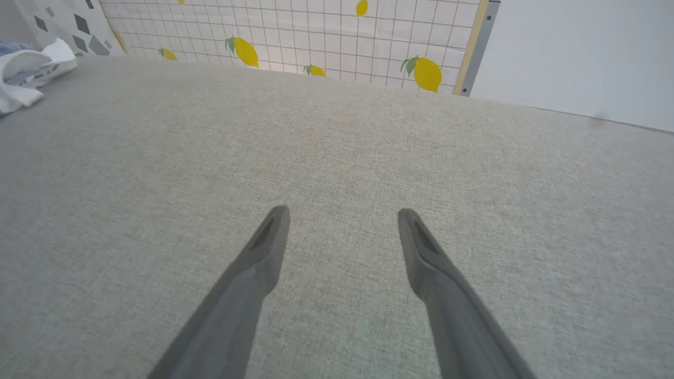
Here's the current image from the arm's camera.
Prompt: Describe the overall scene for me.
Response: Two dark gripper fingers reach over a mostly bare, greyish surface. Behind it is a white panel with a grid and yellow lemons, next to a plain pale panel. Something white and crumpled lies at the far left.

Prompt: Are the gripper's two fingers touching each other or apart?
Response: Apart, with a gap between

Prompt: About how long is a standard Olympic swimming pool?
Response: An Olympic swimming pool is 50 metres long.

Prompt: Compute the depth of the lemon-patterned grid screen @ <311, 36> in camera coordinates. Report lengths in centimetres. Number only.
Response: 78.5

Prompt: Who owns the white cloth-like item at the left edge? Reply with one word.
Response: Unknown

